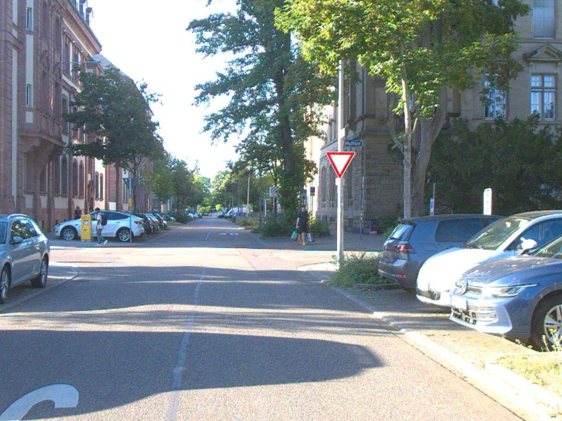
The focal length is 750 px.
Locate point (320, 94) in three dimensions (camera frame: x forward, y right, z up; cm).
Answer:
(3803, 200, 562)

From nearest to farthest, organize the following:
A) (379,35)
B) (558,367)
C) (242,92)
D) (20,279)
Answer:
1. (558,367)
2. (20,279)
3. (379,35)
4. (242,92)

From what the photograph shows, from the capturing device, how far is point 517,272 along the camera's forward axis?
8.41 meters

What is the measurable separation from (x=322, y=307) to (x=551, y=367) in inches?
236

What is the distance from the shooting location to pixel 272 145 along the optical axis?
55325 millimetres

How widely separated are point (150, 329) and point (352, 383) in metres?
3.87

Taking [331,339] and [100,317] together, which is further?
[100,317]

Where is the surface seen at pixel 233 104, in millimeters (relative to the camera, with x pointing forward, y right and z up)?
(44036, -2816, 5923)

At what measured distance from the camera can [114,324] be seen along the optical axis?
1034 cm

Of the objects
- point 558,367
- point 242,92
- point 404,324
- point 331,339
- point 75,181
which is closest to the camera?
point 558,367

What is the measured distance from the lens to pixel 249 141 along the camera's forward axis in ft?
160

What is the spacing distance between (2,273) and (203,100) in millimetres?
34894

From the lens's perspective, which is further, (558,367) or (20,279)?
(20,279)

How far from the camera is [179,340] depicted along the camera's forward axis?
29.4 ft

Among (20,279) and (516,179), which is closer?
(20,279)

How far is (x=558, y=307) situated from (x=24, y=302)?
29.8 ft

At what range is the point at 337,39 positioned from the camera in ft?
57.1

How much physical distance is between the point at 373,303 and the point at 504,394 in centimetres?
634

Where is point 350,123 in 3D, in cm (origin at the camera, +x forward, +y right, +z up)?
(4923, 456, 546)

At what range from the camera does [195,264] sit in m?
22.1

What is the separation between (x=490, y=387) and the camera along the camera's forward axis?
6772mm

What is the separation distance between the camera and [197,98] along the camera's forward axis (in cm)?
4639

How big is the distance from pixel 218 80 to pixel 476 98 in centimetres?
1621
